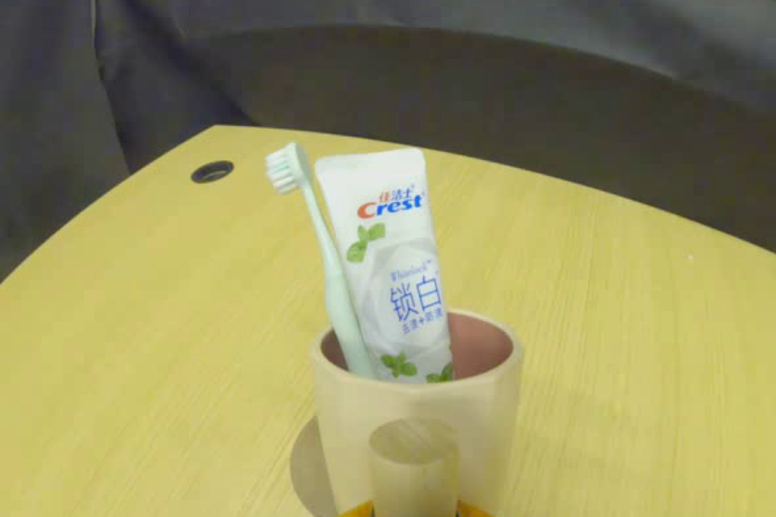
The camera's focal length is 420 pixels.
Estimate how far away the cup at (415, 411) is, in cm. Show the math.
Actual size ≈ 6.4 cm
Edges: (316, 413), (516, 409)
Size in pixels = √((516 − 316)² + (413 − 409)²) = 200 px
Depth = focal length × actual size / size in pixels = 420 × 6.4 / 200 = 13.4 cm
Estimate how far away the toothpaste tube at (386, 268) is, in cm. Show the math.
Actual size ≈ 2.9 cm
Edges: (345, 275), (437, 261)
Size in pixels = √((437 − 345)² + (275 − 261)²) = 93 px
Depth = focal length × actual size / size in pixels = 420 × 2.9 / 93 = 13.1 cm
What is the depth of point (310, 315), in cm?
27.4
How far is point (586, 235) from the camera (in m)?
0.349
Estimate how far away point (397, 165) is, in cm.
11.9
